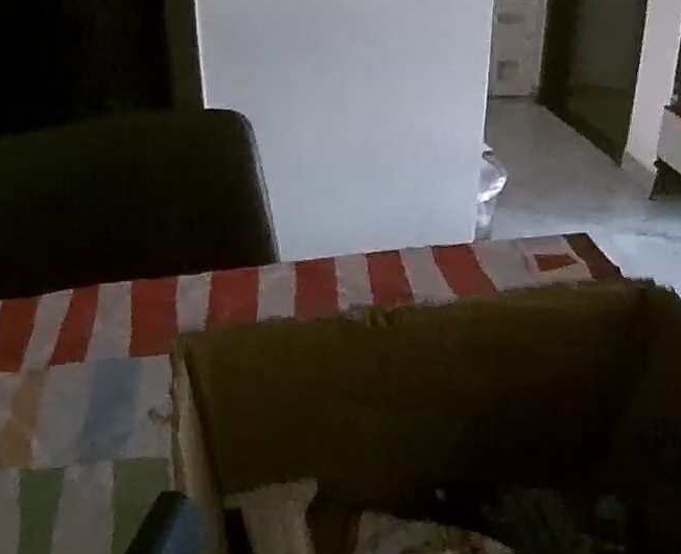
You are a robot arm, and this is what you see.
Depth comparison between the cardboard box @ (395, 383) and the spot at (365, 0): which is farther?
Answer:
The spot at (365, 0) is the more distant one.
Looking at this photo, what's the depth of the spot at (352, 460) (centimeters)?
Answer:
31.7cm.
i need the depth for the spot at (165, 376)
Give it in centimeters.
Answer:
I'd estimate 46.9cm.
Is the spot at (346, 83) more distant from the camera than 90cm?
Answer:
Yes.
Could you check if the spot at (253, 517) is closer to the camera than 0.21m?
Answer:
No.
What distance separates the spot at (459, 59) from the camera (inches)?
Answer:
Somewhere near 51.8in.
